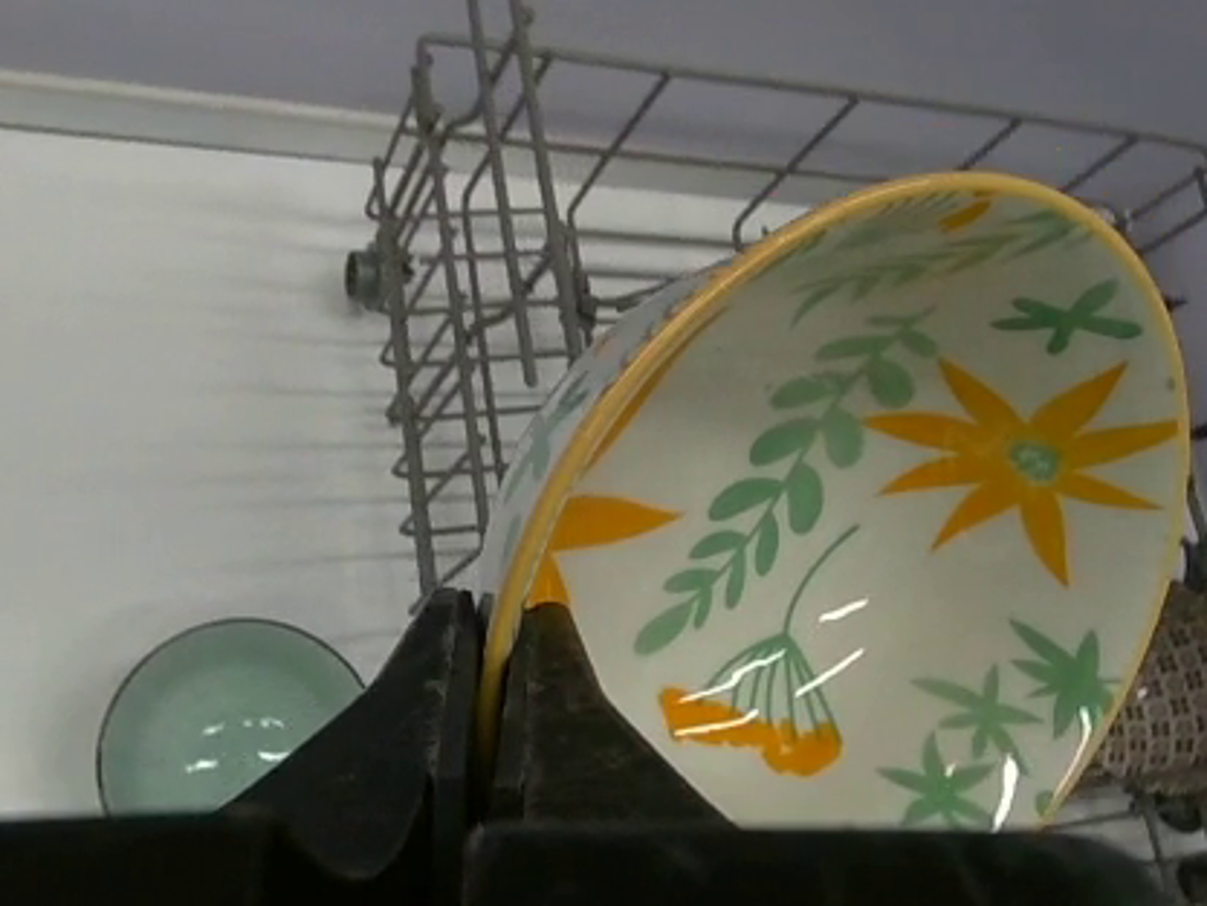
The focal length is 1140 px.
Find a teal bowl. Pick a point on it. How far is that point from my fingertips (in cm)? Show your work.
Where the fingertips would meet: at (511, 614), depth ~ 14.9 cm
Teal bowl: at (230, 699), depth ~ 48.6 cm
Forward = object depth - fingertip depth = 48.6 - 14.9 = 33.7 cm
Right of the fingertips ~ -13.4 cm
Down from the fingertips ~ 7.3 cm
Total distance = sqrt(forward**2 + right**2 + down**2) = sqrt(33.7**2 + (-13.4)**2 + 7.3**2) = 37.0 cm
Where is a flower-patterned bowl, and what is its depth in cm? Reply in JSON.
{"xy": [846, 502], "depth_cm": 19.6}
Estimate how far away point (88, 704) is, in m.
0.49
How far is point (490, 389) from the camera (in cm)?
57.2
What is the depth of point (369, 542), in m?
0.56
